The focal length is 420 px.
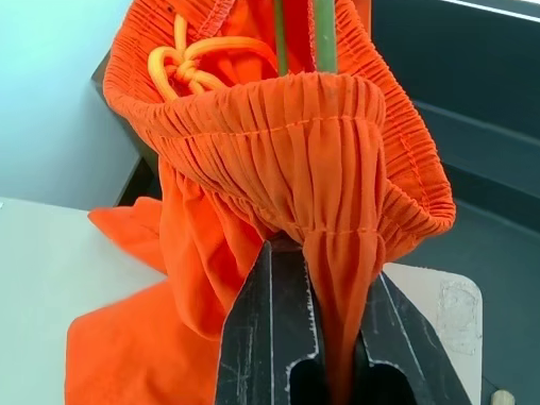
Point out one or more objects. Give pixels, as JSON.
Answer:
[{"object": "thin wire", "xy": [322, 21]}]

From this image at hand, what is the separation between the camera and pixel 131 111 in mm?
86

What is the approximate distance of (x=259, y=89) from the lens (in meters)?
0.062

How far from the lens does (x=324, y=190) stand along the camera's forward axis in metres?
0.062

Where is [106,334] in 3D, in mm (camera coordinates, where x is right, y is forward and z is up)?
(-106, 270, -86)

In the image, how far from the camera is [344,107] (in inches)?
2.40

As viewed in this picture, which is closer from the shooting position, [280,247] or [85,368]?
[280,247]

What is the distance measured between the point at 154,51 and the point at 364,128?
2.86 inches

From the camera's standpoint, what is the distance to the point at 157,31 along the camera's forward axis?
0.381ft

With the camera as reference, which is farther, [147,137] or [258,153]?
[147,137]

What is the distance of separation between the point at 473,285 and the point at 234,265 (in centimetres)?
24.6

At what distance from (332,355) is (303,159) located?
0.096 ft

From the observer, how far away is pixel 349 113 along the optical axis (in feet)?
0.200

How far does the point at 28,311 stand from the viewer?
1.086ft

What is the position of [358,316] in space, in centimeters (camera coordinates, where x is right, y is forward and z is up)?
(1.3, 6.2, -1.7)

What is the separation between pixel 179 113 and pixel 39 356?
0.309m

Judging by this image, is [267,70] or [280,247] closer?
[280,247]

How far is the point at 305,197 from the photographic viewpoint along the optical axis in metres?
0.064
